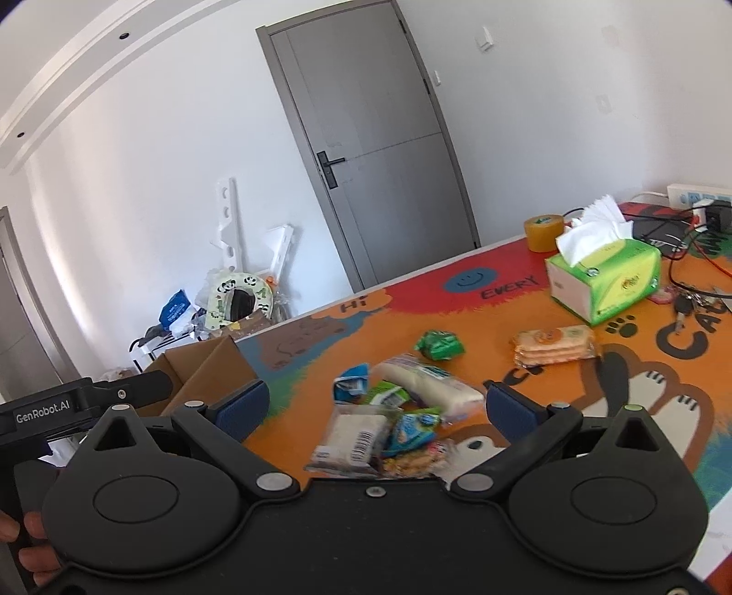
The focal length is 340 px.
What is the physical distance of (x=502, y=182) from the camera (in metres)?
1.478

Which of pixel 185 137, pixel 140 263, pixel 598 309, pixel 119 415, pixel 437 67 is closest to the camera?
pixel 119 415

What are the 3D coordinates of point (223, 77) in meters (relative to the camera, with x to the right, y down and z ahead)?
(-0.913, -1.357, 1.585)

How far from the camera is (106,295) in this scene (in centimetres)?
195.1

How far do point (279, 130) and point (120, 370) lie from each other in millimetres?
2119

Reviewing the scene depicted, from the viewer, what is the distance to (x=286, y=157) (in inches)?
71.99

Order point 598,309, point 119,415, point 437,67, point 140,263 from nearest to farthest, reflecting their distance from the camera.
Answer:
point 119,415, point 598,309, point 437,67, point 140,263

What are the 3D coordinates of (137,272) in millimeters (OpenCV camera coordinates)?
(-1626, -207, 1929)

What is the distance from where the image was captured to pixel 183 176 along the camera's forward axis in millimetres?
1770

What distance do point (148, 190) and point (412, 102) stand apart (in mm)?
1746

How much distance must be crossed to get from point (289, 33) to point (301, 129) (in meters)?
0.661

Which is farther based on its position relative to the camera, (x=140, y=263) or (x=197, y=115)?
(x=140, y=263)

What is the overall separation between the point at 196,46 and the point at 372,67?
1.147m

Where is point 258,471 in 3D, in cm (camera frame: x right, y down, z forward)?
(-2.3, 3.3, 5.9)

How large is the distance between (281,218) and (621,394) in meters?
1.967

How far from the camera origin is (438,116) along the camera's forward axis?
6.013ft

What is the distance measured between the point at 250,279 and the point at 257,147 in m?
0.789

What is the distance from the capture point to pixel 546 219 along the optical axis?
577 mm

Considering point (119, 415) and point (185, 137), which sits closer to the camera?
point (119, 415)

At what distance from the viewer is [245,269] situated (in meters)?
1.974

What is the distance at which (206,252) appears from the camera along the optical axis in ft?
6.414

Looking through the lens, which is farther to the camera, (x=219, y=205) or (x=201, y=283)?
(x=201, y=283)

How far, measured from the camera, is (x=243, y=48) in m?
1.535
